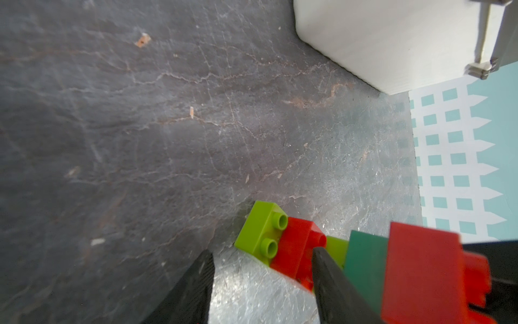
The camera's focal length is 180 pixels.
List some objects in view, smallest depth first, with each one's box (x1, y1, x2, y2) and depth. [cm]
- red toy block: [270, 217, 327, 291], 10.3 cm
- green toy block: [234, 201, 288, 266], 10.8 cm

